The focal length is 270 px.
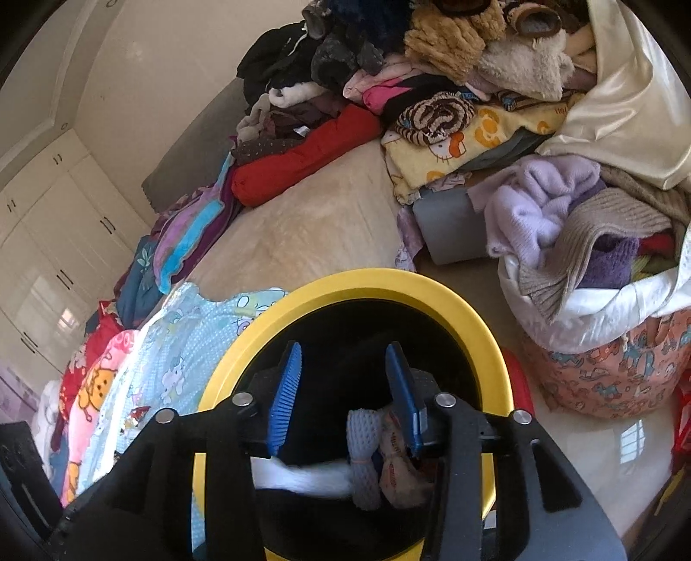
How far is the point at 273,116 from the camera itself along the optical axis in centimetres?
71.8

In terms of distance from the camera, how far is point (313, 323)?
274 mm

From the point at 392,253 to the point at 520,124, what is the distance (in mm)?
475

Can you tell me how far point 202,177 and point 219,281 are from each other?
1.451 meters

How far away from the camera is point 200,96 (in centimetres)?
132.0

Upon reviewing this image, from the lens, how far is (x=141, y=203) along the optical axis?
7.340ft

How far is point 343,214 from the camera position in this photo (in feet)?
1.760

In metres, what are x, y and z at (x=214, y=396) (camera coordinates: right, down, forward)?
(-0.132, 0.116, 0.232)

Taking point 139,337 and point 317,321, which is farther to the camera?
point 139,337

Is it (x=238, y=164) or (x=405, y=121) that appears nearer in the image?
(x=405, y=121)

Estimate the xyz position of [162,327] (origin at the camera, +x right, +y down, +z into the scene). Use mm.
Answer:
(-446, 109, 537)

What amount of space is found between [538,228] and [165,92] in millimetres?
2380

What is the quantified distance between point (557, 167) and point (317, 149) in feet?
2.021

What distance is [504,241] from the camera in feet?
1.148

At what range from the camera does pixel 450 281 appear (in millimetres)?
716

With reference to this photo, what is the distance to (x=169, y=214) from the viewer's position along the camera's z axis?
1.271m

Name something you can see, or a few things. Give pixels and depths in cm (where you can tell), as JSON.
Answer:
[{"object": "wrapper", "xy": [397, 466], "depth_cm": 27.4}, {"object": "foam net", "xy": [362, 449]}, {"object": "white blurred scrap", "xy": [302, 477]}]

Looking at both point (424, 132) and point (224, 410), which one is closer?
point (224, 410)
